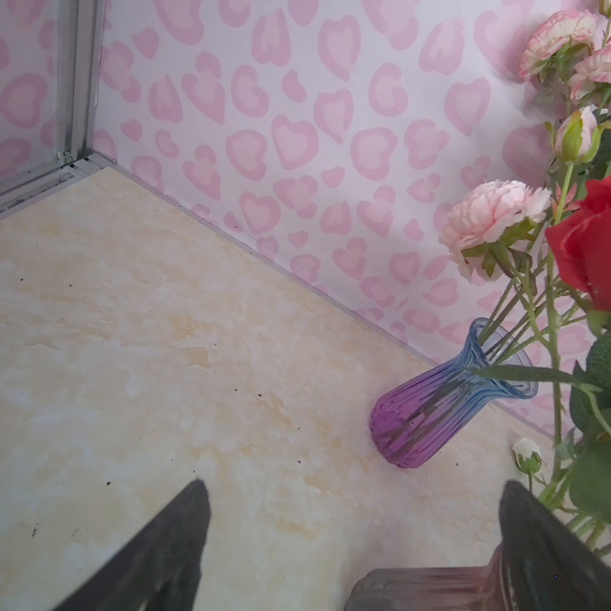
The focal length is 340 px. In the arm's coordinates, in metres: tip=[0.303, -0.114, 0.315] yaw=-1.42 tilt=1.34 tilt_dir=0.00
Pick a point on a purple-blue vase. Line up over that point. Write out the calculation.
Purple-blue vase: pixel (436, 401)
Spot straight below the gripper: below the image
Error right in the image ≈ 0.248 m
Error up in the image ≈ 0.211 m
Image right, in the arm's axes = (cos(yaw), sin(yaw)) = (cos(-1.42), sin(-1.42)) = (0.150, -0.989)
Image up, in the arm's axes = (-sin(yaw), cos(yaw)) = (0.989, 0.150)
Move = error right · image right + error up · image up = 0.248 · (0.150, -0.989) + 0.211 · (0.989, 0.150) = (0.246, -0.214) m
Target = tip + move = (0.303, -0.114) + (0.246, -0.214) = (0.549, -0.328) m
Distance to move = √(0.246² + (-0.214)²) = 0.326 m
Lined up already (within 0.02 m)? 0.326 ≥ 0.02, so no
